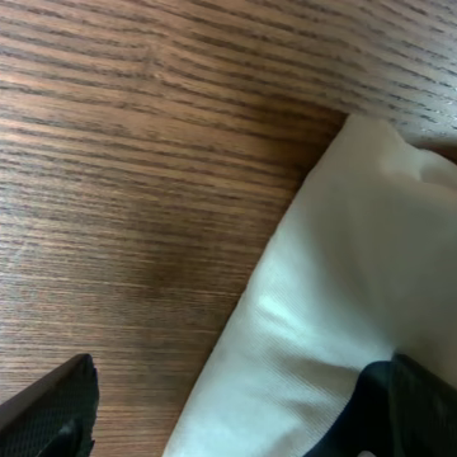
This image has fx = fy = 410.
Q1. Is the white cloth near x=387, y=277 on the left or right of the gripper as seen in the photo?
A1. Right.

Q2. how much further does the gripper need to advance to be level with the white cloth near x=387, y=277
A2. About 2.1 cm.

